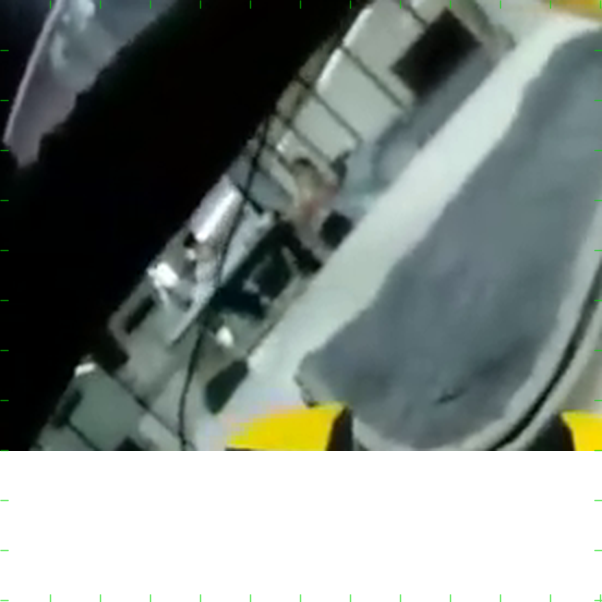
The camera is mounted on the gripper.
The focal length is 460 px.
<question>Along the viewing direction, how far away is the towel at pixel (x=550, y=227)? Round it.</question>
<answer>15 cm.</answer>
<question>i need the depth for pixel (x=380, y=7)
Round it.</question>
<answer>396 cm.</answer>
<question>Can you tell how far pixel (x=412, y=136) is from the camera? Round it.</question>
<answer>236 cm.</answer>
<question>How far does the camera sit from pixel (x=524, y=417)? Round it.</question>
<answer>10 cm.</answer>
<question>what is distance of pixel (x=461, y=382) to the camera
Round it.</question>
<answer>13 cm.</answer>
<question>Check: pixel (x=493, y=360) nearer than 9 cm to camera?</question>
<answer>No.</answer>
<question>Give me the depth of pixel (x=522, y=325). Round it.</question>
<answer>13 cm.</answer>
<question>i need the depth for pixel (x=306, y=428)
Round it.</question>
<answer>10 cm.</answer>
